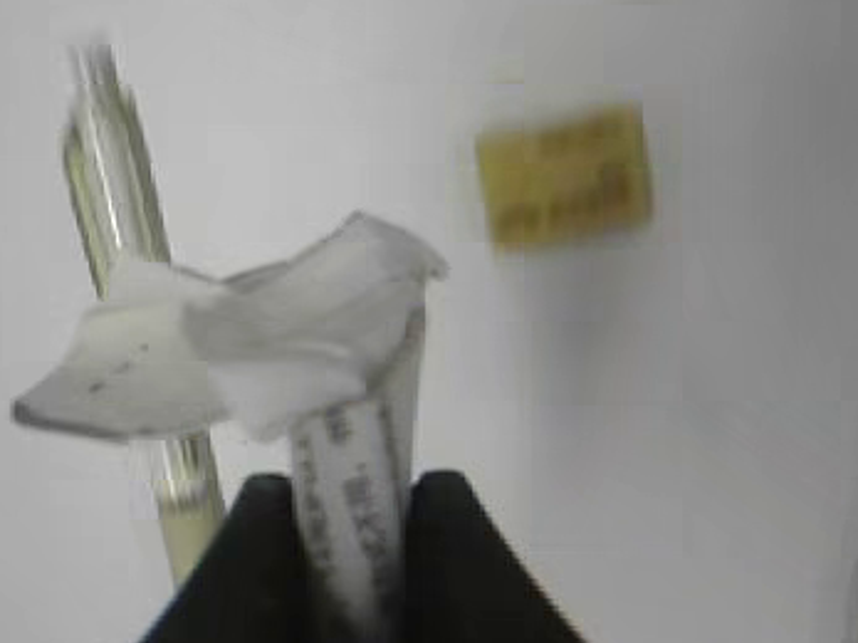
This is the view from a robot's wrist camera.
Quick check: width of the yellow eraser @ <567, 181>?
2.4 centimetres.
